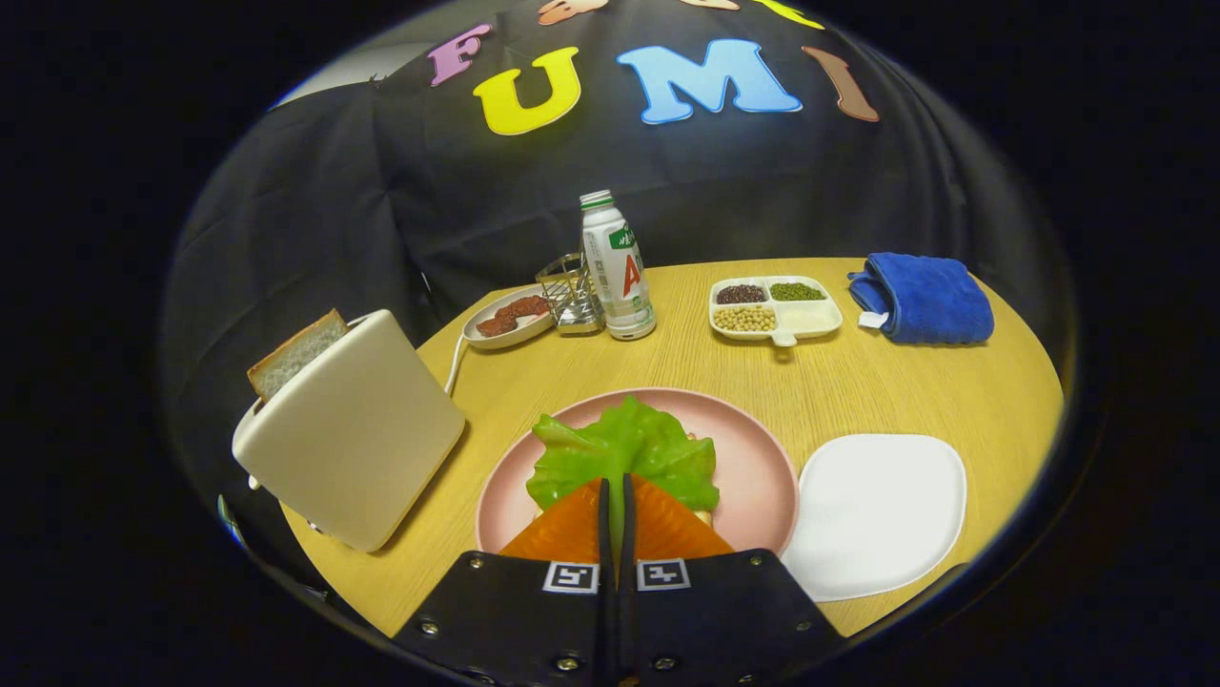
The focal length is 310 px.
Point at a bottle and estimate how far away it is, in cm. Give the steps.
Position in the image: (618, 266)
Opposite edges: (589, 272), (641, 259)
Apparent span = sqrt((641 - 589)**2 + (272 - 259)**2) = 54 px
True span ~ 6.2 cm
Distance = focal length * true span / apparent span = 310 * 6.2 / 54 = 35.6 cm
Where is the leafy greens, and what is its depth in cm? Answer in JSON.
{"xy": [624, 448], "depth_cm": 15.6}
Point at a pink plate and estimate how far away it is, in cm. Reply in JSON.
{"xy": [753, 448], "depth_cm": 18.6}
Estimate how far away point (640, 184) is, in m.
0.59
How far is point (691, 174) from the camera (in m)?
0.55
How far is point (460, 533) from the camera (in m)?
0.19
